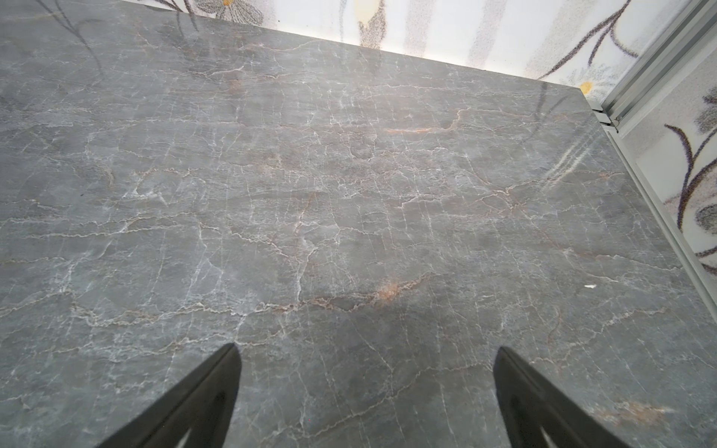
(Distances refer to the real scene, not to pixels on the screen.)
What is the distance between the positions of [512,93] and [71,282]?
1.546 feet

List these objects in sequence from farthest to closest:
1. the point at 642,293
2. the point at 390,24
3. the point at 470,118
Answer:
1. the point at 390,24
2. the point at 470,118
3. the point at 642,293

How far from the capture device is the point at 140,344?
0.15 metres

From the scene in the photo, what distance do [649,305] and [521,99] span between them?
0.25 meters

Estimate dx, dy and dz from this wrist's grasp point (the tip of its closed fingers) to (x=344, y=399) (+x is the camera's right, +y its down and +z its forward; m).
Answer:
(-0.012, 0.045, 0.046)

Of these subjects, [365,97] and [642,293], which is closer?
[642,293]

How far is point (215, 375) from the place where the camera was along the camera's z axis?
8.3 cm

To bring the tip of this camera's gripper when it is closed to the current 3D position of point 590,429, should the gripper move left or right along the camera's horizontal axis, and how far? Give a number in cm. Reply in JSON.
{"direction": "right", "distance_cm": 5.2}

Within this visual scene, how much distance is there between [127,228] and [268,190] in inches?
4.03

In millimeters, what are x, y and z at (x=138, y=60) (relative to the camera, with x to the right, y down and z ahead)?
(-278, -178, 307)

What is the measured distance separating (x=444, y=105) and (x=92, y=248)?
0.35 m

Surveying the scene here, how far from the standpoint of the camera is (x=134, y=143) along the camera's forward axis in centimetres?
23.3

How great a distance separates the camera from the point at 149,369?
0.14 m

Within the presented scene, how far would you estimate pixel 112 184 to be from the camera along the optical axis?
207 mm

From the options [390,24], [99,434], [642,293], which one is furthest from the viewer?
[390,24]

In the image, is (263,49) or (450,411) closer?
(450,411)

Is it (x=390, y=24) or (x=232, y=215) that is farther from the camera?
(x=390, y=24)

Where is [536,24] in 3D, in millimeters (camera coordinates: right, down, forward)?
(244, -256, 360)

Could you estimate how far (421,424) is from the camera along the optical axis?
13.8cm

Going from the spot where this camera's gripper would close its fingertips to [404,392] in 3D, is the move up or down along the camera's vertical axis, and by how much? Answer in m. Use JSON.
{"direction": "down", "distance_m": 0.043}

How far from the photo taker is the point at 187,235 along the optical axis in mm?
187

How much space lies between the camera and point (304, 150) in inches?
9.71

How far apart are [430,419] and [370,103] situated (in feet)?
0.93

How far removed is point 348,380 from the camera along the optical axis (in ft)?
0.48

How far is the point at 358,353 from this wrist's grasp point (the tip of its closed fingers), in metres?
0.07

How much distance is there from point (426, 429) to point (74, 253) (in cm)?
25.1

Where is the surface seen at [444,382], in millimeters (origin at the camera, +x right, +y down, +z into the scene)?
(47, 92, 150)
